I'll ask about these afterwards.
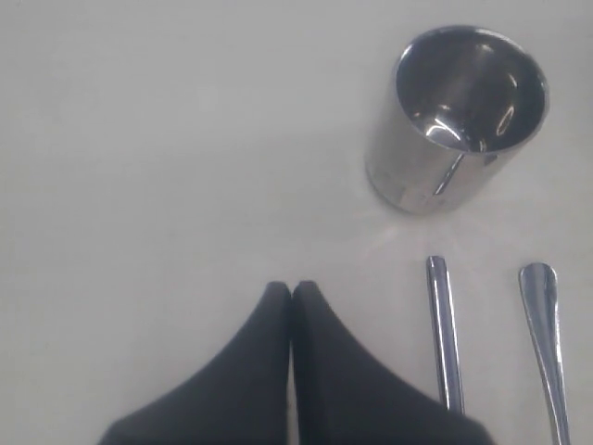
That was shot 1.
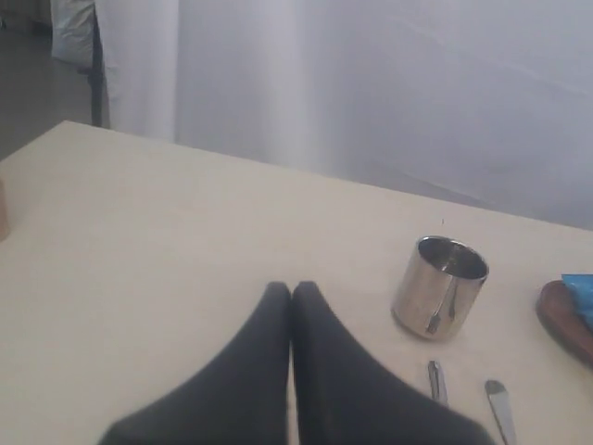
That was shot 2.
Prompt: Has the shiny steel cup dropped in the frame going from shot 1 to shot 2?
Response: Yes

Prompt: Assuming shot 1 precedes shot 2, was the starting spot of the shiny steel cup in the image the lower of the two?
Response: No

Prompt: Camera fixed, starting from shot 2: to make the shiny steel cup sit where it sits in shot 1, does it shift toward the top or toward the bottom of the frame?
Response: Toward the top

